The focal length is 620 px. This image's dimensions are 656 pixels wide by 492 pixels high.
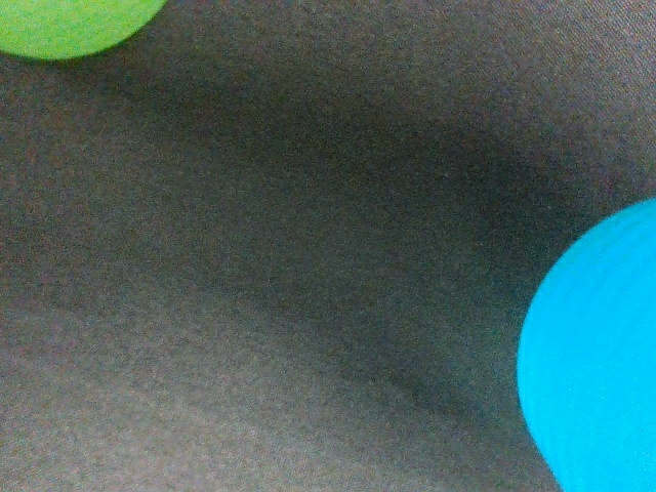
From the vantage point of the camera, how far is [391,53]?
132 millimetres

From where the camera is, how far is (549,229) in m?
0.131

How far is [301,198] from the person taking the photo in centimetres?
13.3

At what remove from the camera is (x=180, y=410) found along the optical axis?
0.440 feet

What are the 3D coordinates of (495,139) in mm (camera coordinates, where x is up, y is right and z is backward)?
(23, 35, -131)

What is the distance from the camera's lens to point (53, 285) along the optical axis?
135mm

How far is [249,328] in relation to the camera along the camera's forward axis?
134 millimetres

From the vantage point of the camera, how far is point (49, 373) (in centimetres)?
13.5

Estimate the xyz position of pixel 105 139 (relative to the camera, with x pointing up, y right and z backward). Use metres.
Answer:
(0.023, -0.048, -0.134)

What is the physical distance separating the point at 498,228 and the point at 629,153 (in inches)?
1.21

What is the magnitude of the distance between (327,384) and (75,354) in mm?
55

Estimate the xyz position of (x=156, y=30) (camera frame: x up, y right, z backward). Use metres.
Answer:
(0.046, -0.037, -0.134)

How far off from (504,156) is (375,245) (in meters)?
0.033

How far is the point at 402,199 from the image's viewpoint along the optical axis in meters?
0.132

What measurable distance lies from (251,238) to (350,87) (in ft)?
0.126

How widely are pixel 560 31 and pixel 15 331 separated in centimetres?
13.2

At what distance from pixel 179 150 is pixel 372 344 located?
0.192 ft

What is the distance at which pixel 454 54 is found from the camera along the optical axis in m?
0.132
